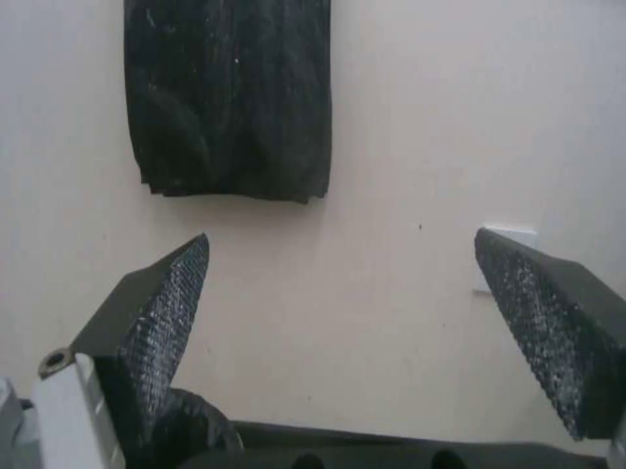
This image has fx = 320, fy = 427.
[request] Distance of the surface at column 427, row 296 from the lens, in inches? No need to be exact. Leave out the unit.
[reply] 22
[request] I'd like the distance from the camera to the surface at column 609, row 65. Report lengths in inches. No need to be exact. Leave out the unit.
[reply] 18
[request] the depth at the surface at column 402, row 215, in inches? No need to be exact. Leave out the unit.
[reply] 21
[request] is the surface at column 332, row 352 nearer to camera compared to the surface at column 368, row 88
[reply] no
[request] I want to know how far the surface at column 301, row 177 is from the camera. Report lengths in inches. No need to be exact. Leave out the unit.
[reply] 19
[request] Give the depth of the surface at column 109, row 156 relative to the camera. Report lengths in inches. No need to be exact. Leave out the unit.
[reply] 21
